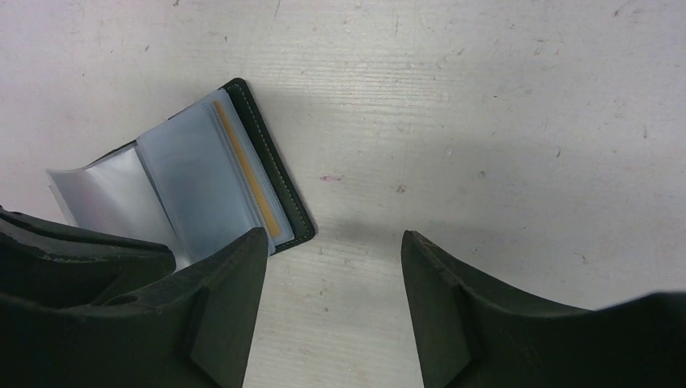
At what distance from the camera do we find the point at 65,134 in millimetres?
241

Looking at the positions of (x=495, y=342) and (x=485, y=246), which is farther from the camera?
(x=485, y=246)

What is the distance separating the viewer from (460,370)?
3.05 inches

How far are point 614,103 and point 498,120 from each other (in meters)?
0.053

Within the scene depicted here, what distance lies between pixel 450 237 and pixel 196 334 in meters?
0.152

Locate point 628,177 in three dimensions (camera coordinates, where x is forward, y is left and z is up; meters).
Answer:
(0.172, -0.143, 0.008)

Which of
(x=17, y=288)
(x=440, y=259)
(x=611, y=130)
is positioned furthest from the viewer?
(x=611, y=130)

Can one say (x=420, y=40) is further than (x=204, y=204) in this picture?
No

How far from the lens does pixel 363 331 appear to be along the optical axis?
21.6 centimetres

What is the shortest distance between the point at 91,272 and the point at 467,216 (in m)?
0.185

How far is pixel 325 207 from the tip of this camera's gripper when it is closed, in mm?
61

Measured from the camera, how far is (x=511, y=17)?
172mm

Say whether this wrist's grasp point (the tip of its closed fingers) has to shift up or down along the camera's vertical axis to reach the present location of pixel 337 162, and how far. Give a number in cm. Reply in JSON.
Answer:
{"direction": "up", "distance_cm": 3.6}

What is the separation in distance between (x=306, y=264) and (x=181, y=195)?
0.087 m

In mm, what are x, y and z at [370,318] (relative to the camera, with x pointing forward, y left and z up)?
(214, -19, -76)

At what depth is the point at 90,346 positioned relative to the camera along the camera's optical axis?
0.154 feet

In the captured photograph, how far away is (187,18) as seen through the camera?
0.208 m

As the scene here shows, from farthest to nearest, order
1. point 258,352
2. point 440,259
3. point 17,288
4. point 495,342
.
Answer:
1. point 258,352
2. point 17,288
3. point 440,259
4. point 495,342

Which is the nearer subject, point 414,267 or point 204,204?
point 414,267

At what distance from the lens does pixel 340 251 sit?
211 millimetres

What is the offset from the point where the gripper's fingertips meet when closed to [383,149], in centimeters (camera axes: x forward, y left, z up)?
(4.7, -2.7, 4.3)

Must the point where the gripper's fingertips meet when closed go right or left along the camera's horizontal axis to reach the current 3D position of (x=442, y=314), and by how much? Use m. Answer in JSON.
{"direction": "right", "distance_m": 0.030}

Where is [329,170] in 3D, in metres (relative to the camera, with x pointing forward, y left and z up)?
(0.205, 0.006, 0.013)

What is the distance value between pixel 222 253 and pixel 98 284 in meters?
0.091

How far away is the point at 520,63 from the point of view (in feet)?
0.573

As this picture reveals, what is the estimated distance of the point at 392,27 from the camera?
185 mm

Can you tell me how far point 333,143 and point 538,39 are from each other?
4.57 inches
